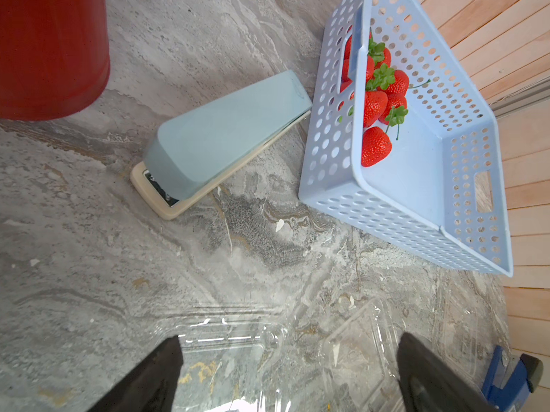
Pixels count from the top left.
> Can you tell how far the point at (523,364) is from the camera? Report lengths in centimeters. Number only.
38.4
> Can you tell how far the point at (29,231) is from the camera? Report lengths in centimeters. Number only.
13.4
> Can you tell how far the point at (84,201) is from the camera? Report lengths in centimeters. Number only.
14.8
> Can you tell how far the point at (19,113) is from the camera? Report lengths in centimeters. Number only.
13.4
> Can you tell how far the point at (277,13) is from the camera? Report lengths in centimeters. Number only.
26.1
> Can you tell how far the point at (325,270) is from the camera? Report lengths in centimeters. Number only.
23.7
